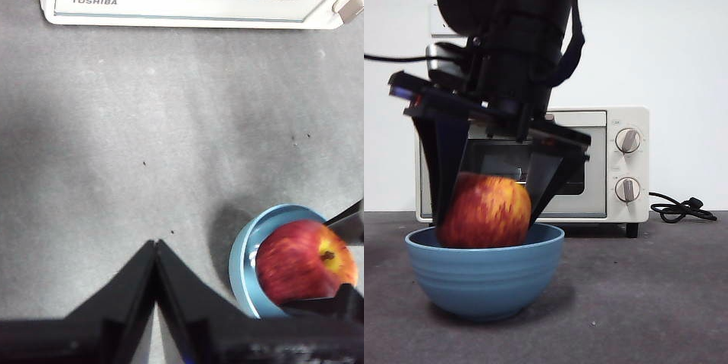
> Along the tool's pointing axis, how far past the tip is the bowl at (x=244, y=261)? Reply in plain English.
175 mm from the fingertips.
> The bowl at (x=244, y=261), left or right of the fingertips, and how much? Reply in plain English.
Just about 83 mm right.
